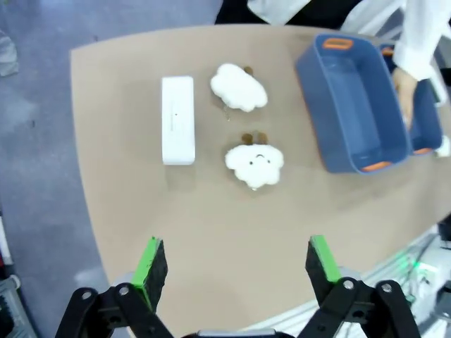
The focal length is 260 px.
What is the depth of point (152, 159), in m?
0.414
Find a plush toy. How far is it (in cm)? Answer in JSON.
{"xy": [256, 162], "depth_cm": 41.6}
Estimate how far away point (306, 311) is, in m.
0.618
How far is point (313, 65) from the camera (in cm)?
42.9
